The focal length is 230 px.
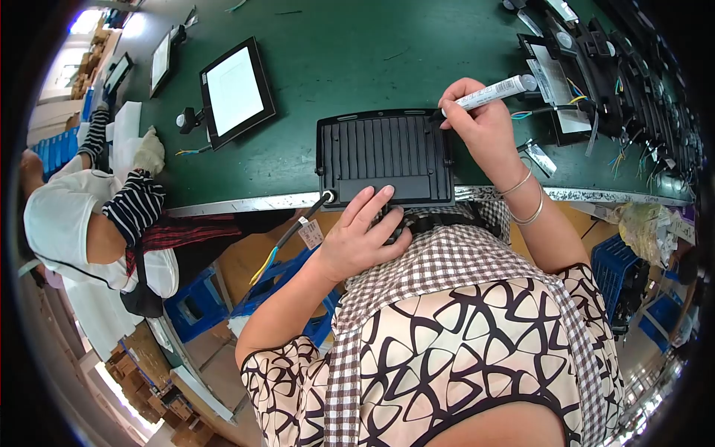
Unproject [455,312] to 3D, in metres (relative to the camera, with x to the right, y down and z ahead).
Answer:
(0.071, 0.070, 0.160)

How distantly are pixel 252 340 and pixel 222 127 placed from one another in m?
0.348

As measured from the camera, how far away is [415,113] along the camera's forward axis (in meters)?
0.278

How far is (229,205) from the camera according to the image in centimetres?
36.8

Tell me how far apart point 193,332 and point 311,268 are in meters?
1.553

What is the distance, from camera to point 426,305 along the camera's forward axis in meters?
0.170

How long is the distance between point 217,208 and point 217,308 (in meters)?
1.446

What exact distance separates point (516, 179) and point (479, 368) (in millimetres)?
189

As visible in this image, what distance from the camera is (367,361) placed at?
0.156m

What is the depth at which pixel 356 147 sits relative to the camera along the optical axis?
290 mm

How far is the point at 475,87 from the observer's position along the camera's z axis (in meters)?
0.179

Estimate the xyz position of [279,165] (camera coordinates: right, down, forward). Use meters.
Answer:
(-0.138, -0.094, 0.342)

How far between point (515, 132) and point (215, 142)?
1.587 feet

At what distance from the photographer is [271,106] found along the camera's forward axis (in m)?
0.297

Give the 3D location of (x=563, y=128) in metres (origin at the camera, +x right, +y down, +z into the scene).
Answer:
(0.296, -0.142, 0.219)

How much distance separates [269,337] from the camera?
0.283 m

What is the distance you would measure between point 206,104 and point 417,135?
1.208 ft

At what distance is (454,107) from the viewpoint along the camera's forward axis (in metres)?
0.192
